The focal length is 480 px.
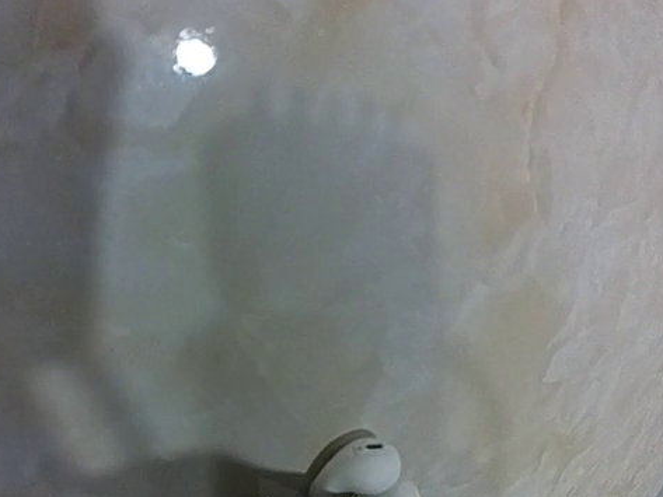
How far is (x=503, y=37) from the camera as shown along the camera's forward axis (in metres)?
0.08

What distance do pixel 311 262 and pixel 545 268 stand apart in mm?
64

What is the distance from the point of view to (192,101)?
0.06m

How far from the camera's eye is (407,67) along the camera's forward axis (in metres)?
0.07

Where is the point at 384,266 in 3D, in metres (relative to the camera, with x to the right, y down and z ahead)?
(0.009, 0.003, 0.085)

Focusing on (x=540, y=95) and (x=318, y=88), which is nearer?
(x=318, y=88)

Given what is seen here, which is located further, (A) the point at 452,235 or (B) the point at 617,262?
(B) the point at 617,262

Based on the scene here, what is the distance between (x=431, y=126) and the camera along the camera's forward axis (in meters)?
0.08

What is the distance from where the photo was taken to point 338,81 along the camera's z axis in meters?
0.07

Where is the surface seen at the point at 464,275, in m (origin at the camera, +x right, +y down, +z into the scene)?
(0.027, 0.005, 0.096)

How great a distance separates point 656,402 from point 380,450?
0.19 meters

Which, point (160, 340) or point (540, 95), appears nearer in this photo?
point (160, 340)

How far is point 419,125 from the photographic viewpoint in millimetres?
80

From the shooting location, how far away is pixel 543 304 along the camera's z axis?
11.3 cm

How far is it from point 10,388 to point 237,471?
0.05 meters

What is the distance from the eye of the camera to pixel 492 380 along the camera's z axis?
113 mm

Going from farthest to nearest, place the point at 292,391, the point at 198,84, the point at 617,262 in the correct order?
the point at 617,262, the point at 292,391, the point at 198,84

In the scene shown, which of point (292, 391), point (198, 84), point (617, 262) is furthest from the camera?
point (617, 262)

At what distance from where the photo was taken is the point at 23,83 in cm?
5.0

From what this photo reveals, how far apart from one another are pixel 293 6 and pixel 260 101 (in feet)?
0.05

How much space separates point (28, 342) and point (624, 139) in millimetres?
142

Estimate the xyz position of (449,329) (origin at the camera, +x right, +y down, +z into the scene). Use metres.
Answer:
(0.025, 0.017, 0.099)

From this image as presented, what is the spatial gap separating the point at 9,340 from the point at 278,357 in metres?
0.04
